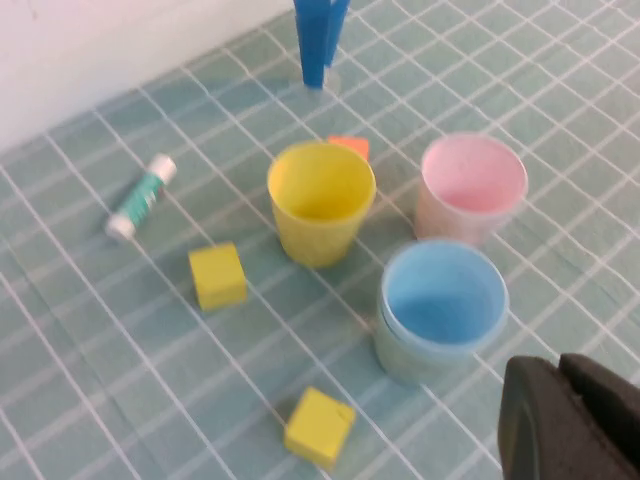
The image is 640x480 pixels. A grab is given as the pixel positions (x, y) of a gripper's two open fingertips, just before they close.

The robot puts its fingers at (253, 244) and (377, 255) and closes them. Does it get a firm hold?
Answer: No

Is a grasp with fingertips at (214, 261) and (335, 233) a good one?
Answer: No

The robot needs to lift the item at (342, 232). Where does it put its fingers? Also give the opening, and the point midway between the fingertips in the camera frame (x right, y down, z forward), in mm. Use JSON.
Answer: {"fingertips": [[259, 200], [378, 211]], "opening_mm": 90, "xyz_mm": [-2, -31, 456]}

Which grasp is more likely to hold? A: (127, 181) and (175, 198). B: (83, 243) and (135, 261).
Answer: A

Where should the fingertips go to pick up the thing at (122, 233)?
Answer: [[124, 193], [165, 208]]

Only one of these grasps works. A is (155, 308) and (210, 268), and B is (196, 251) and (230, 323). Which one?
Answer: B

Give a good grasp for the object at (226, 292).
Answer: [[182, 294], [255, 274]]

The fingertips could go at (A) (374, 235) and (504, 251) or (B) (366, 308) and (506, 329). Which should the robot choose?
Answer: B

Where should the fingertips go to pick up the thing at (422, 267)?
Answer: [[374, 279], [501, 343]]

